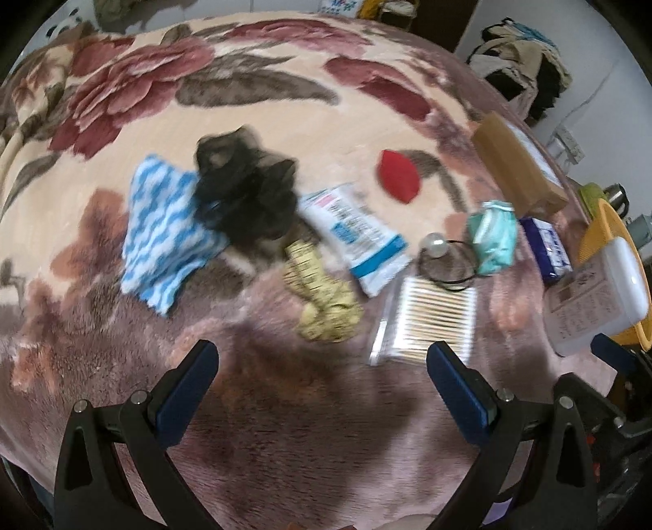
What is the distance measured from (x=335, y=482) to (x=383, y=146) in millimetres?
327

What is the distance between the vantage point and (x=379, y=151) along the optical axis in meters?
0.26

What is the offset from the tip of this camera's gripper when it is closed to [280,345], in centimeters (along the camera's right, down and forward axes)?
(-3.4, 2.0, 5.1)

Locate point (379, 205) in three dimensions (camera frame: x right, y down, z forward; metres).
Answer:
(0.053, -0.065, 0.235)

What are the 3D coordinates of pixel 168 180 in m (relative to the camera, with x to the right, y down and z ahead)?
(-0.100, -0.058, 0.130)

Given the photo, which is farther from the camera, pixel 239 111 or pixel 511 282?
pixel 239 111

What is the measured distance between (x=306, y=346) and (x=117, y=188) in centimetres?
27.8

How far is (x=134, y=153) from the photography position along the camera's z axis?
238 mm

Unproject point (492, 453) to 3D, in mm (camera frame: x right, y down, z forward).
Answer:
(44, 48, 42)

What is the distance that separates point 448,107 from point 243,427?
0.55 meters

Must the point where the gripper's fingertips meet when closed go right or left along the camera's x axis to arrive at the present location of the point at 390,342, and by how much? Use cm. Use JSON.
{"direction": "right", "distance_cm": 5.0}

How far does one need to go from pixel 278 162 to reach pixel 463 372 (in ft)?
0.62

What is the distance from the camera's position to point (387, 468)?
141 millimetres

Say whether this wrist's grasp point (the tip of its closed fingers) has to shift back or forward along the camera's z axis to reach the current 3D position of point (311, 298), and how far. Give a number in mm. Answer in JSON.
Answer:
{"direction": "forward", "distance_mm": 48}

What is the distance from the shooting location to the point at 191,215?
5.65 inches

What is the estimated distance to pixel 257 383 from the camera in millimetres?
169

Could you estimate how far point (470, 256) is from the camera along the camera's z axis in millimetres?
220

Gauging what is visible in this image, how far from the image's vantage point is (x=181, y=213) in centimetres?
13.9

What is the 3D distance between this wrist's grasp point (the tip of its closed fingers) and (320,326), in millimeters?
41

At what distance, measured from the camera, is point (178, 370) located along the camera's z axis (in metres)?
0.08

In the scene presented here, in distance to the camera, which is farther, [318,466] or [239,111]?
[239,111]

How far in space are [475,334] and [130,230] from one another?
303 mm

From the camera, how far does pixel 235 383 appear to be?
0.17m

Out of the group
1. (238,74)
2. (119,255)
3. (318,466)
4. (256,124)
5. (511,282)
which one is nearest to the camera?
(318,466)

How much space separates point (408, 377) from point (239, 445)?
13.9cm

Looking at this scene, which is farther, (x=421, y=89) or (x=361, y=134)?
(x=421, y=89)

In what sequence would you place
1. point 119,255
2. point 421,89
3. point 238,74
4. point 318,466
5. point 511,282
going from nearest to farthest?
1. point 318,466
2. point 119,255
3. point 511,282
4. point 238,74
5. point 421,89
